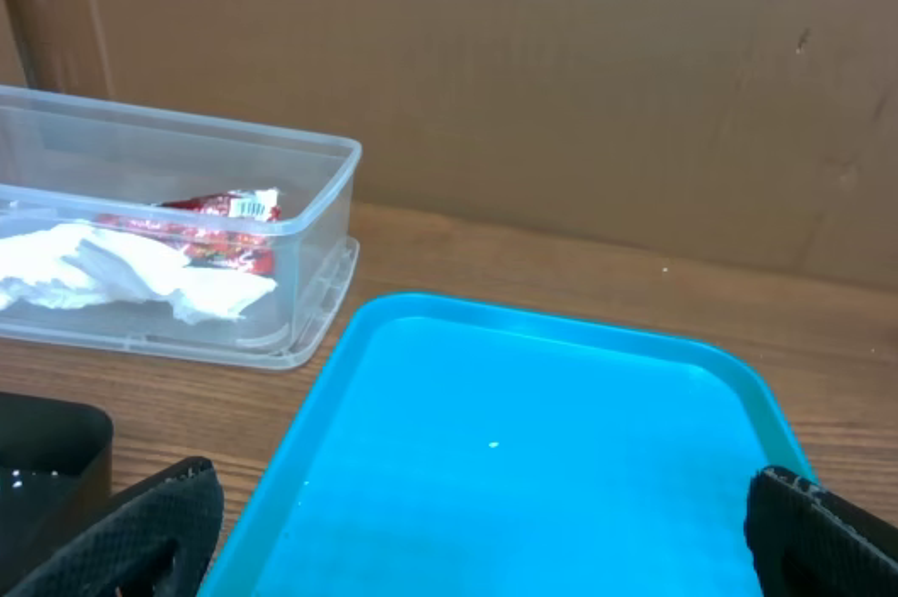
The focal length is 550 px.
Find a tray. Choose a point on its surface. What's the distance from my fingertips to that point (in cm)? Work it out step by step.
Where the fingertips would meet: pixel (482, 488), depth ≈ 9.5 cm
Tray: pixel (520, 445), depth ≈ 33.0 cm
Forward = object depth - fingertip depth = 33.0 - 9.5 = 23.5 cm
Right of the fingertips ≈ 2.0 cm
Down from the fingertips ≈ 5.7 cm
Total distance = √(forward² + right² + down²) = √(23.5² + 2.0² + 5.7²) = 24.3 cm
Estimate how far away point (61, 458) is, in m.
0.264
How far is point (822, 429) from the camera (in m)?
0.390
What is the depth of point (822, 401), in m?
0.420
